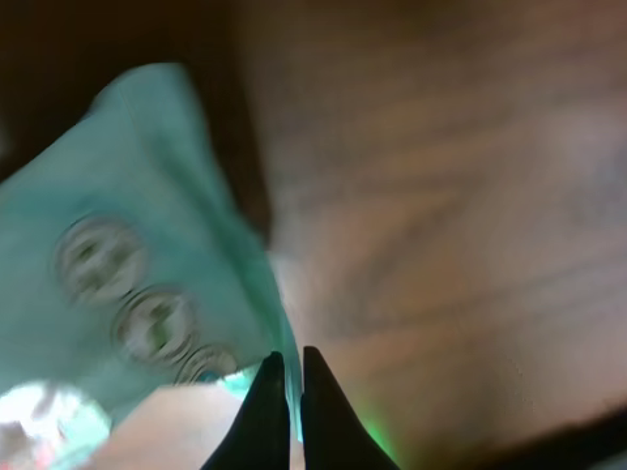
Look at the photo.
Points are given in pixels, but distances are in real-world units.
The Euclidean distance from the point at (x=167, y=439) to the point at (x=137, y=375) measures 2in.
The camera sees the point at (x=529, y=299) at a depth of 6in.
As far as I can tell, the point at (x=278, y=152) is 4in from the camera.
